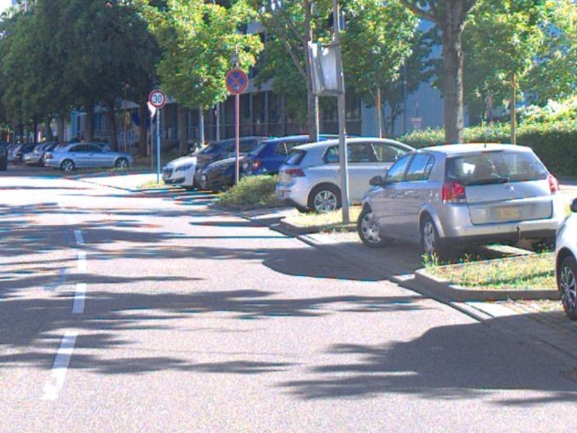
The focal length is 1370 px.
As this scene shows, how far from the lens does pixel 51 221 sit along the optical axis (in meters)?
25.8

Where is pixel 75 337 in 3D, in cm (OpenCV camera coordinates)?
(-173, 93, 1114)

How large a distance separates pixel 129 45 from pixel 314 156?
148ft

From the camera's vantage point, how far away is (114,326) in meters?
11.9

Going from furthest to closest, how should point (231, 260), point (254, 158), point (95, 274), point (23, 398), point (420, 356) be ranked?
point (254, 158) > point (231, 260) > point (95, 274) > point (420, 356) > point (23, 398)

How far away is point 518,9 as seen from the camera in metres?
33.2

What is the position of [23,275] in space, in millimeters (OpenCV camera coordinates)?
(-3152, 666, 16237)

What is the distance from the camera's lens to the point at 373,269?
1798 cm

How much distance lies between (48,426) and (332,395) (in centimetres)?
195

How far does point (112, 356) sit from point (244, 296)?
170 inches

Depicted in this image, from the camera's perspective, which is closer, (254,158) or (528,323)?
(528,323)

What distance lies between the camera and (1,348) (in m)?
10.5

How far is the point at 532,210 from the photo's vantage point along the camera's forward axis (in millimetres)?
17668

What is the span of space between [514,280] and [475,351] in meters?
4.40

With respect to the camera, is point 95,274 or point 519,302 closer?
point 519,302

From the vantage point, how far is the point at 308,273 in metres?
17.0

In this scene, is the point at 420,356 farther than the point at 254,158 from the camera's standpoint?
No

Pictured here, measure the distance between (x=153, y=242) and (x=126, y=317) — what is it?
353 inches

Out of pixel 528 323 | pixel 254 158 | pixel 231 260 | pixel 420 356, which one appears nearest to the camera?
pixel 420 356

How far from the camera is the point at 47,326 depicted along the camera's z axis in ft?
38.4

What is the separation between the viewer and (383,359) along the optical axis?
10236 millimetres

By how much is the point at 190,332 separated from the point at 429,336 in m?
2.01

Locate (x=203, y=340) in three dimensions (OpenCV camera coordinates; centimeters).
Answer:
(-69, 95, 1110)
